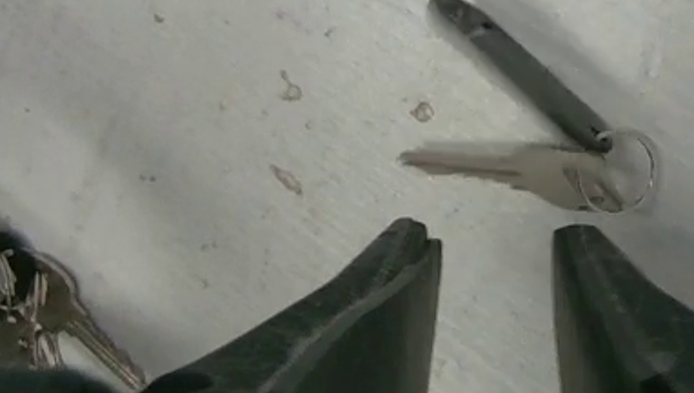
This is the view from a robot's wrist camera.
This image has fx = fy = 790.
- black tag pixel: 525,77
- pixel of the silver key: 522,170
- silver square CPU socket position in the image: Not visible.
